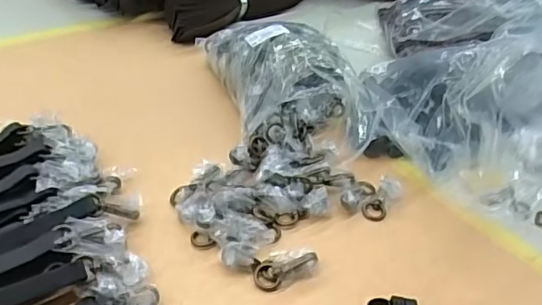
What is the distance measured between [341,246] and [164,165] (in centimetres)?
20.6

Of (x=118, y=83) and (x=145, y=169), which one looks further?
(x=118, y=83)

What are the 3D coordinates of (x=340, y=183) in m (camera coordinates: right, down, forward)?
(0.071, 0.032, 0.541)

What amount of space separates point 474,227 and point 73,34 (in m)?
0.623

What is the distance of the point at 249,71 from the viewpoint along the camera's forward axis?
2.012 ft

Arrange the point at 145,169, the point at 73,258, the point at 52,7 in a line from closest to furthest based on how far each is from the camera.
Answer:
the point at 73,258 < the point at 145,169 < the point at 52,7

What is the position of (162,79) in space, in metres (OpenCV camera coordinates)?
(-0.145, -0.097, 0.707)

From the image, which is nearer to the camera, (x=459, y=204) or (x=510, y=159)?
(x=459, y=204)

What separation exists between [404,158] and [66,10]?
592mm

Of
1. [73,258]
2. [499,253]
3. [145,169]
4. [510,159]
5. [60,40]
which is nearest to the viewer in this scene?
[73,258]

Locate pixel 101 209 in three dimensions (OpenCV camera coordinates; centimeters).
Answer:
(-15.1, 5.1, 47.0)

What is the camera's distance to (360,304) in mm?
438

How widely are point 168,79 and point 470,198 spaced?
40.6 centimetres

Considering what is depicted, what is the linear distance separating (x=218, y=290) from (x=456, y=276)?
0.216m

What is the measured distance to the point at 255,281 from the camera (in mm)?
452

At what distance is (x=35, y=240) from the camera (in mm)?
428

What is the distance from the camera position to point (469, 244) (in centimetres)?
51.2

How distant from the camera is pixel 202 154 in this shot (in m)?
0.581

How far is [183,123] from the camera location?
0.629m

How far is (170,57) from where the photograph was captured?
2.477 ft

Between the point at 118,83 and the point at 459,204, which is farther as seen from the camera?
the point at 118,83

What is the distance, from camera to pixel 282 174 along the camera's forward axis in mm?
529

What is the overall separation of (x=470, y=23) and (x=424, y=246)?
15.46 inches
